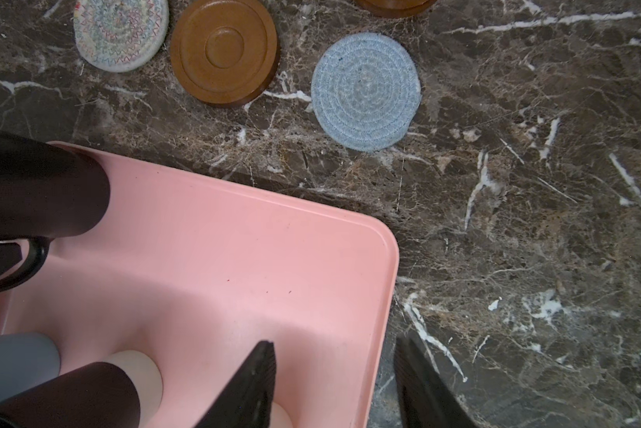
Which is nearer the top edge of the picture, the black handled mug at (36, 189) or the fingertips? the black handled mug at (36, 189)
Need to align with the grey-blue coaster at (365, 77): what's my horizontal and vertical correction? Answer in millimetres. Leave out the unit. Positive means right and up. [32, 77]
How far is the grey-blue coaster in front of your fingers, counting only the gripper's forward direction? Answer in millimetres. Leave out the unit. 213
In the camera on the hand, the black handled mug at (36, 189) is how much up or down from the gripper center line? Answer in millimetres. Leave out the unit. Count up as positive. 7
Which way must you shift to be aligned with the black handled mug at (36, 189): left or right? left
